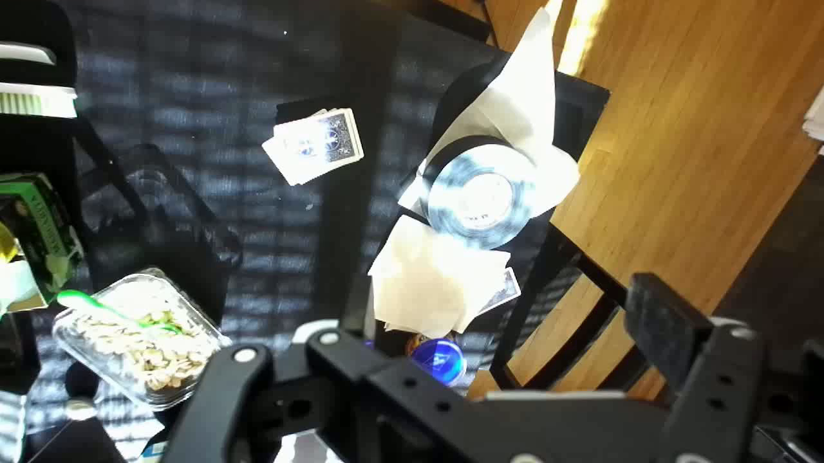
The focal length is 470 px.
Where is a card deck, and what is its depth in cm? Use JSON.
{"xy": [315, 145], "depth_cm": 58.5}
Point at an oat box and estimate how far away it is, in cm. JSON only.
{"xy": [145, 337], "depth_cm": 60.4}
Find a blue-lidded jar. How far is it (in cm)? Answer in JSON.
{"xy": [440, 360], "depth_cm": 73.6}
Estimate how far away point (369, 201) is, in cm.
64.0
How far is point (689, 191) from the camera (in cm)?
176.5
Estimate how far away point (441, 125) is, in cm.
61.5
